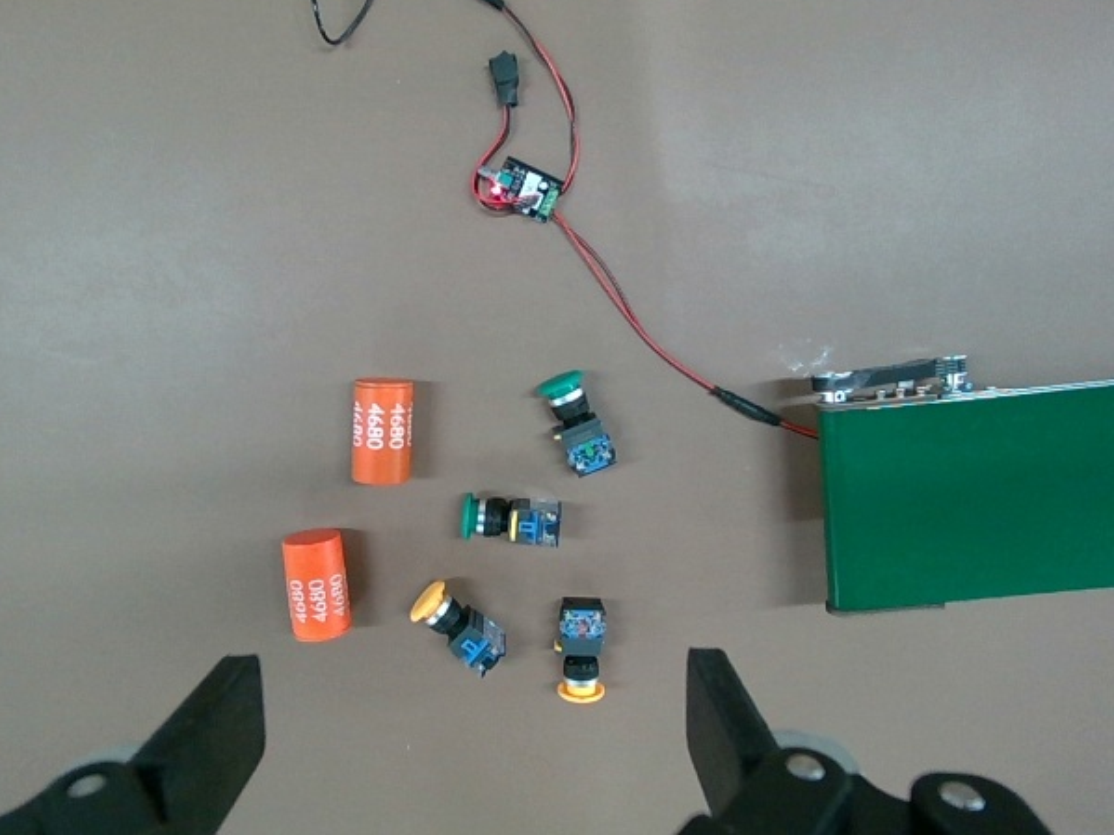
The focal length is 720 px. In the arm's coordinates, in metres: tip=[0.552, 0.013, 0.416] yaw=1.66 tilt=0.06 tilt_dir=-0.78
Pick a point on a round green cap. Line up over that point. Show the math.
Round green cap: pixel (558, 387)
Spot straight below the gripper: (535, 407)
Gap right in the picture ≈ 0.019 m
Gap up in the picture ≈ 0.019 m
Picture right, in the arm's axes = (cos(yaw), sin(yaw)) = (cos(1.66), sin(1.66)) = (-0.089, 0.996)
Picture up, in the arm's axes = (-sin(yaw), cos(yaw)) = (-0.996, -0.089)
Move = gap right × picture right + gap up × picture up = 0.019 × (-0.089, 0.996) + 0.019 × (-0.996, -0.089) = (-0.021, 0.017) m
Goal = tip + move = (0.552, 0.013) + (-0.021, 0.017) = (0.531, 0.030) m
Length of the move = √((-0.021)² + 0.017²) = 0.027 m
Lined up before moving (within 0.02 m)? 0.027 ≥ 0.02, so no
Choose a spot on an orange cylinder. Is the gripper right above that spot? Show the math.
Orange cylinder: pixel (380, 397)
Spot straight below the gripper: (535, 407)
Gap right in the picture ≈ -0.117 m
Gap up in the picture ≈ 0.015 m
Picture right, in the arm's axes = (cos(yaw), sin(yaw)) = (cos(1.66), sin(1.66)) = (-0.089, 0.996)
Picture up, in the arm's axes = (-sin(yaw), cos(yaw)) = (-0.996, -0.089)
Move = gap right × picture right + gap up × picture up = -0.117 × (-0.089, 0.996) + 0.015 × (-0.996, -0.089) = (-0.005, -0.118) m
Goal = tip + move = (0.552, 0.013) + (-0.005, -0.118) = (0.547, -0.105) m
Length of the move = √((-0.005)² + (-0.118)²) = 0.118 m
Lined up (within 0.02 m)? 0.118 ≥ 0.02, so no
